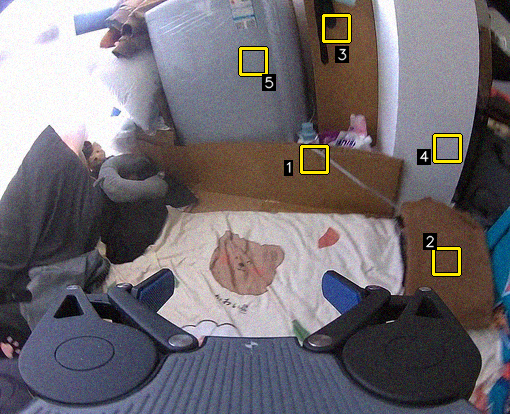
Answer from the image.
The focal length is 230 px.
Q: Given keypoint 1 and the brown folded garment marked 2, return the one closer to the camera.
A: the brown folded garment marked 2
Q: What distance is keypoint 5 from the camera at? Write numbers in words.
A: fifty-four centimetres
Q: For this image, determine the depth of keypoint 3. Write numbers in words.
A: fifty-one centimetres
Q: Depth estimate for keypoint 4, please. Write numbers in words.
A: forty-five centimetres
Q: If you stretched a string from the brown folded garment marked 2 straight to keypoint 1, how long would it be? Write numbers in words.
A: forty-four centimetres
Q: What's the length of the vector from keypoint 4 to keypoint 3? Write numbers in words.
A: forty-seven centimetres
